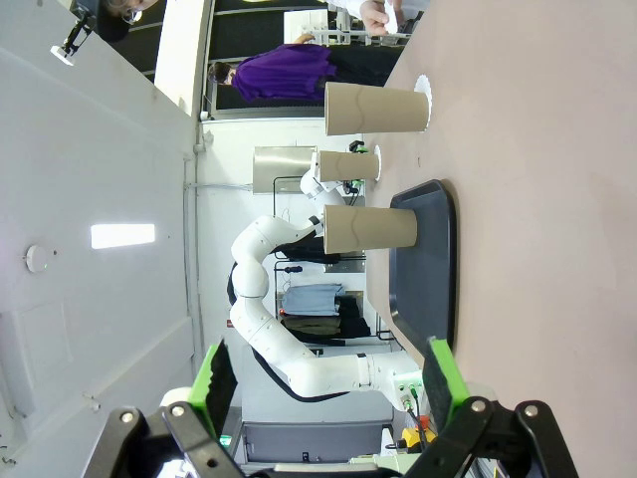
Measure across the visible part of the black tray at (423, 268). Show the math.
True size ≈ 26.0 cm
Edges: (423, 184), (423, 352)
Apparent size = 352 − 184 = 168 px
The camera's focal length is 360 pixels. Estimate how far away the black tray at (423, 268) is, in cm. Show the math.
Depth = focal length × true size / apparent size = 360 × 26.0 / 168 = 55.7 cm
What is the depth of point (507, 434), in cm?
8.4
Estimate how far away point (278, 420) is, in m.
4.36
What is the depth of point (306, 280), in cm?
429.7
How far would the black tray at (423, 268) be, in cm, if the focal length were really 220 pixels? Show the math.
Depth = focal length × true size / apparent size = 220 × 26.0 / 168 = 34.0 cm
